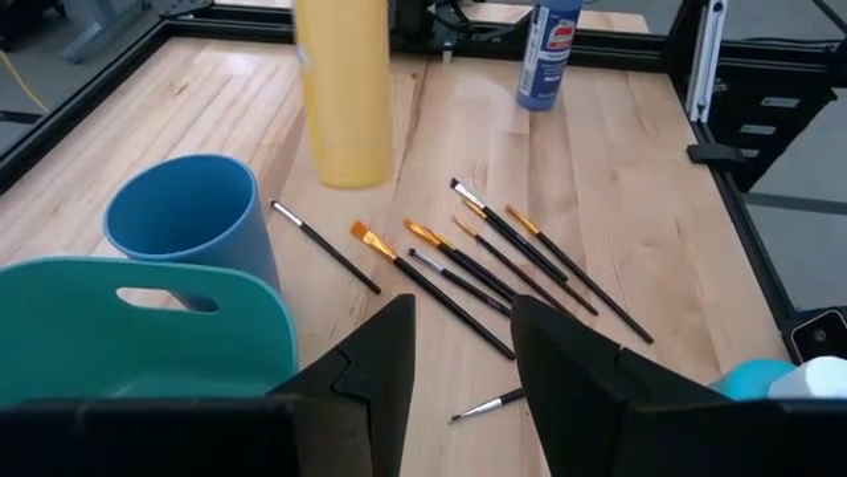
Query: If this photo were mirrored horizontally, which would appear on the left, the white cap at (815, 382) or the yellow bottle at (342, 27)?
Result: the white cap
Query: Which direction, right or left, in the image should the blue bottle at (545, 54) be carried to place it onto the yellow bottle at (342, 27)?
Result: left
